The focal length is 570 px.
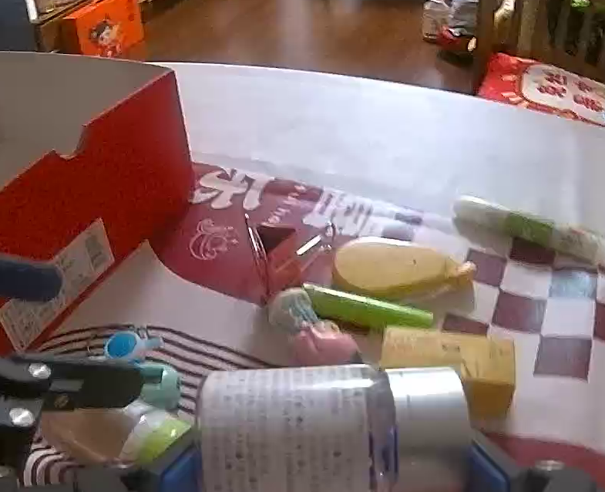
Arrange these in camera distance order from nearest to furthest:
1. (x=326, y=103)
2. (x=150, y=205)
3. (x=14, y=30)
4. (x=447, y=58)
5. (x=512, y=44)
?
(x=150, y=205), (x=326, y=103), (x=512, y=44), (x=14, y=30), (x=447, y=58)

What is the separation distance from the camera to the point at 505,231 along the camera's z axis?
1.270 feet

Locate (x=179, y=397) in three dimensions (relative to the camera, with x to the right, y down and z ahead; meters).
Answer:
(-0.066, 0.079, 0.295)

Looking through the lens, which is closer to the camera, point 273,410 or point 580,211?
point 273,410

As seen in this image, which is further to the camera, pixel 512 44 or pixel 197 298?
pixel 512 44

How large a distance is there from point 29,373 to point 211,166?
0.348m

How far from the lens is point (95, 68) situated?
0.422 meters

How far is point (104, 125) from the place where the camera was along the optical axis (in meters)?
0.340

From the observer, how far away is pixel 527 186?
438 millimetres

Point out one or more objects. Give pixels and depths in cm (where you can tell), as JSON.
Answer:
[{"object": "yellow block", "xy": [453, 361]}, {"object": "clear bottle", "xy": [297, 442]}, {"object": "red box", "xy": [103, 187], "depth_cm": 35.5}]

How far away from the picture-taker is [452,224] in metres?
0.403

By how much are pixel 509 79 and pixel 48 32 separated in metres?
2.119

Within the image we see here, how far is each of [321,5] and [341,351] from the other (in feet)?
10.190

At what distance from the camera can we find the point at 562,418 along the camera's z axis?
0.887 feet

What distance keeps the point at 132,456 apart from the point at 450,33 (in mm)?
2464

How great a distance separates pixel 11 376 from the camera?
13.6cm

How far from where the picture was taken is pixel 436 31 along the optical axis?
2.537 meters

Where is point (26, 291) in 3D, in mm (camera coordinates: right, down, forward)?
(-123, 17, 234)
